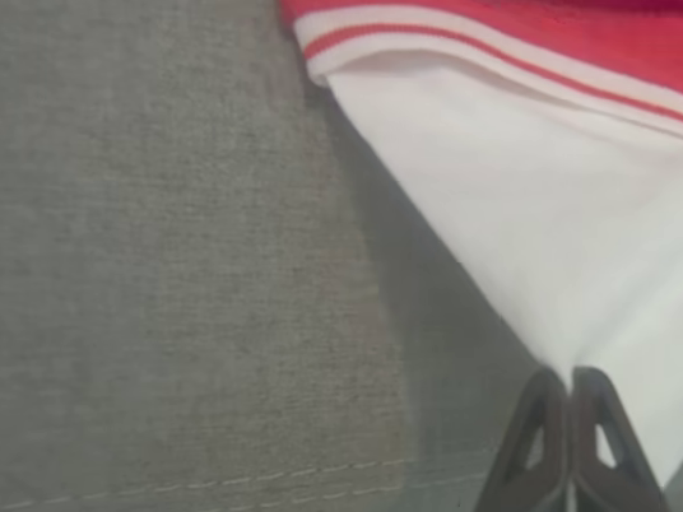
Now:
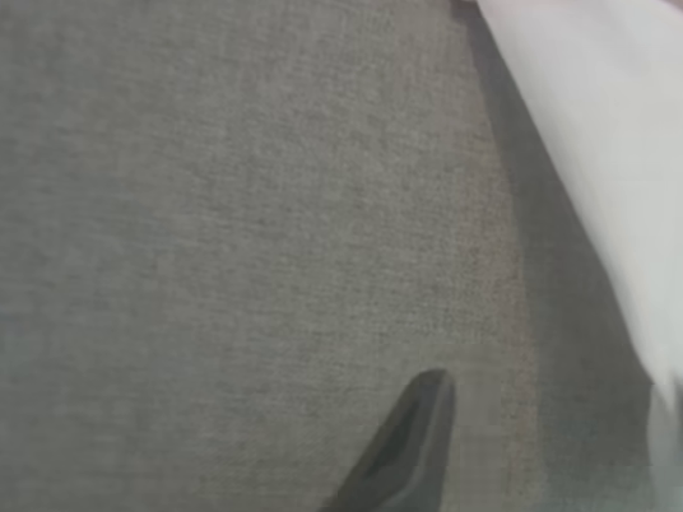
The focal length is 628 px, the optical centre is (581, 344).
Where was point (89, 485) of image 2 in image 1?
[43, 438]
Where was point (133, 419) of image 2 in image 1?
[72, 374]
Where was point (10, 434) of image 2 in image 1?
out of view
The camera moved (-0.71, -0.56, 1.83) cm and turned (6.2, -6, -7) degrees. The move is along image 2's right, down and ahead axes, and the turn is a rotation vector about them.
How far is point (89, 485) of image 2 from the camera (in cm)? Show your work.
Same point in image 1: (43, 438)
Lens distortion: too large to triangulate
Estimated depth ≈ 10.8 cm
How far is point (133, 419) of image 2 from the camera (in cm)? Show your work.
Same point in image 1: (72, 374)
Lens distortion: too large to triangulate
Estimated depth ≈ 11.1 cm
